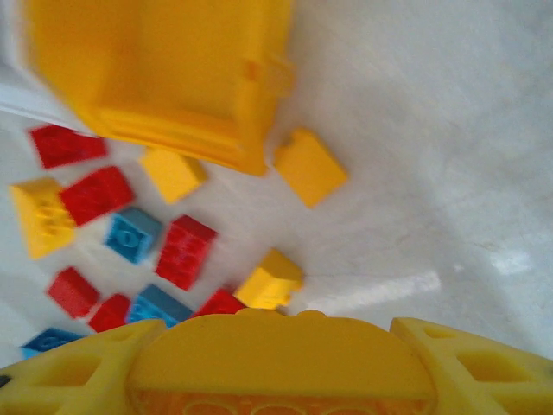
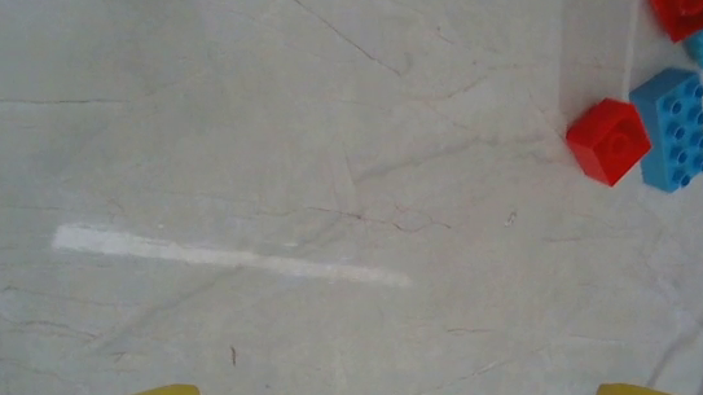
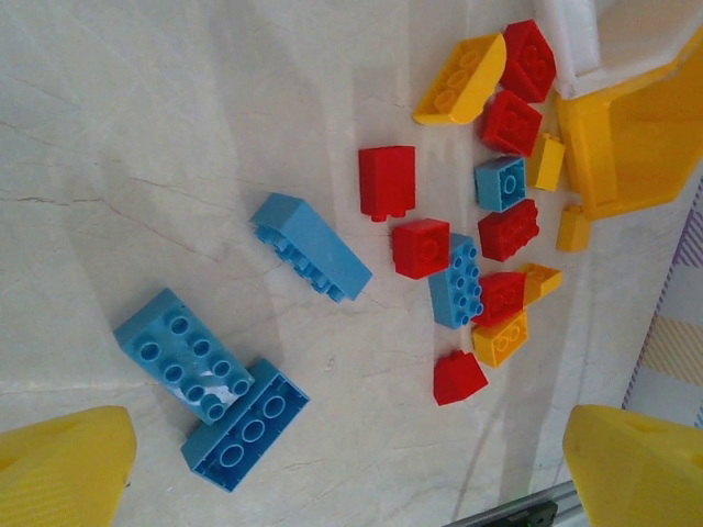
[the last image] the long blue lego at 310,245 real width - 2.7 cm
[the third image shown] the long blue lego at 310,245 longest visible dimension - 7.0 cm
